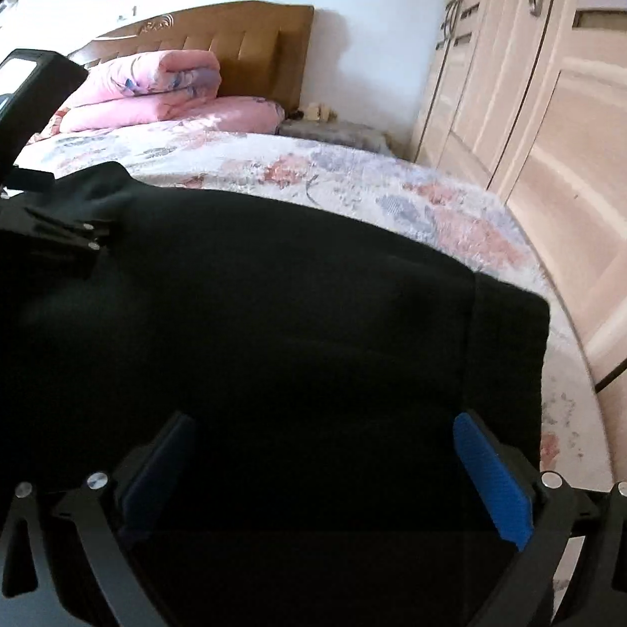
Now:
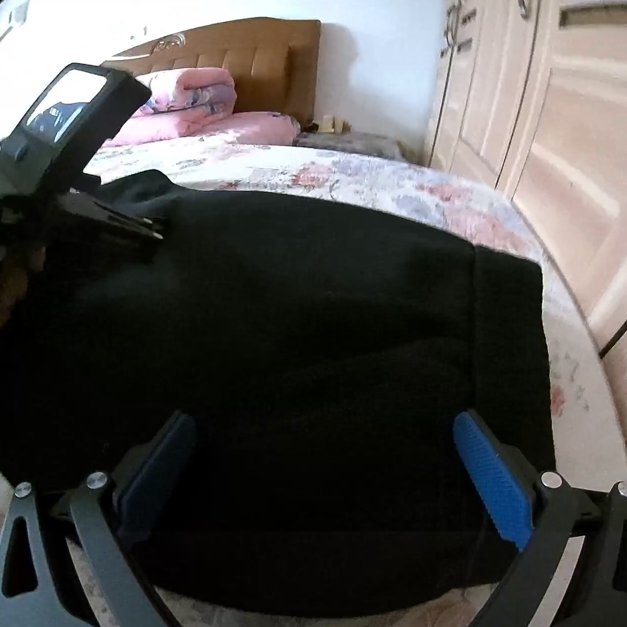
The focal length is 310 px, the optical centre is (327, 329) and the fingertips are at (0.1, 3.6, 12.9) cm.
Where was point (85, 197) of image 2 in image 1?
[17, 202]
